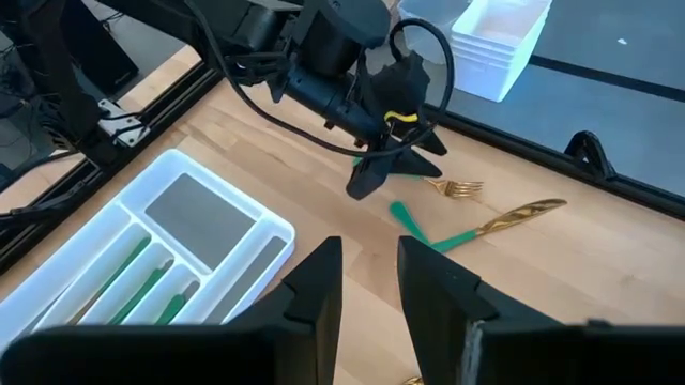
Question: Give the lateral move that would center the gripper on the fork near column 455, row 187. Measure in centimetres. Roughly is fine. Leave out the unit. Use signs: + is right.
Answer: +15

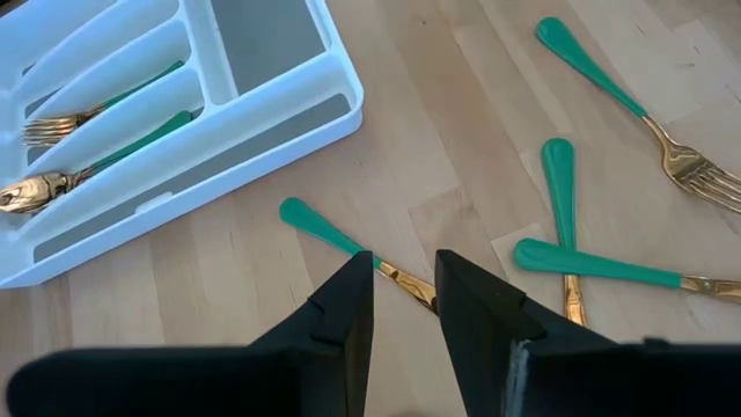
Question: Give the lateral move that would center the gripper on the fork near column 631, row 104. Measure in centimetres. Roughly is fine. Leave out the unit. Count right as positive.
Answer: +18

